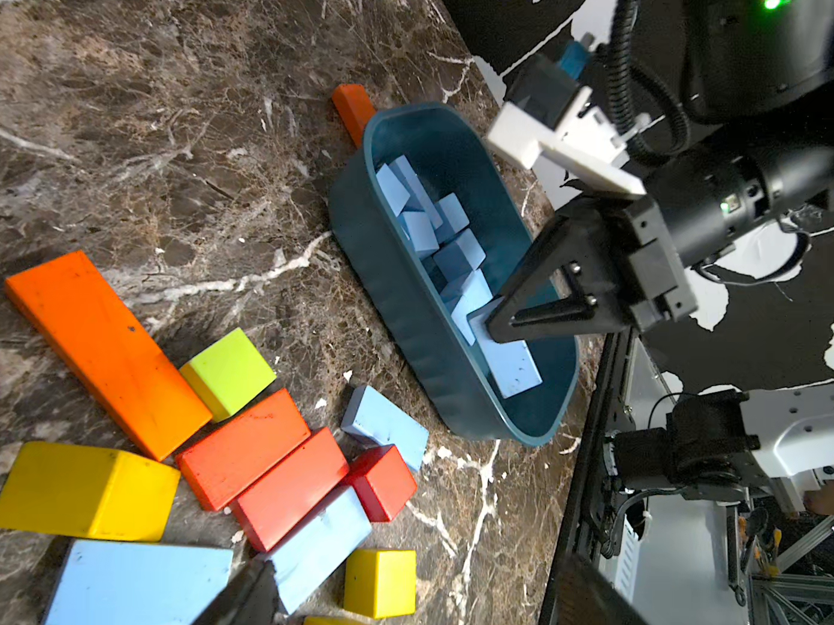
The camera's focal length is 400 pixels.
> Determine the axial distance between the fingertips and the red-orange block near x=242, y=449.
Along the gripper's pointing direction, the red-orange block near x=242, y=449 lies ahead of the fingertips by 0.092 m.
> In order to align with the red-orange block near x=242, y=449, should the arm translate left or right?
In the photo, the red-orange block near x=242, y=449 is found to the left of the gripper.
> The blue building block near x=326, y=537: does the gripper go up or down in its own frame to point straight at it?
In gripper coordinates, pointing straight at the blue building block near x=326, y=537 requires the gripper to move down.
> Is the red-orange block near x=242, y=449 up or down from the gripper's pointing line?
For pointing at the red-orange block near x=242, y=449, the required vertical shift in the gripper frame is down.
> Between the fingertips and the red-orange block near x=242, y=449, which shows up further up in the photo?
The red-orange block near x=242, y=449 is further up in the photo.
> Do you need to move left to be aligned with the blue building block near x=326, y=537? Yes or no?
yes
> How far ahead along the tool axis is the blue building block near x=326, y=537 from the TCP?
The fingertips would come level with the blue building block near x=326, y=537 after a forward move of 0.086 m.
